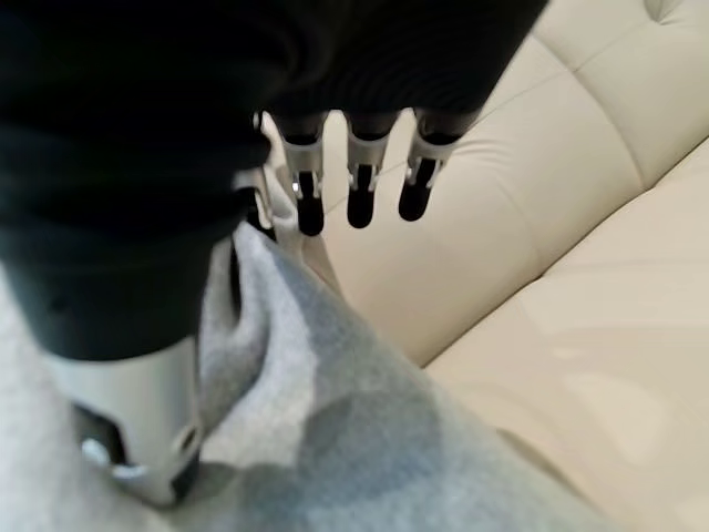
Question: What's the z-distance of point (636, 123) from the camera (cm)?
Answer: Roughly 48 centimeters from the viewpoint.

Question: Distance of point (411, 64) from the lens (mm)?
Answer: Somewhere near 65 millimeters.

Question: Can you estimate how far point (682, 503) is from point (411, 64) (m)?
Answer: 0.20 meters

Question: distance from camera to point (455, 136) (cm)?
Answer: Point (455, 136) sits about 12 centimeters away.

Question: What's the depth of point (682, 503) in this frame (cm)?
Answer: Close to 14 centimeters.

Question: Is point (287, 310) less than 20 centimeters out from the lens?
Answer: yes

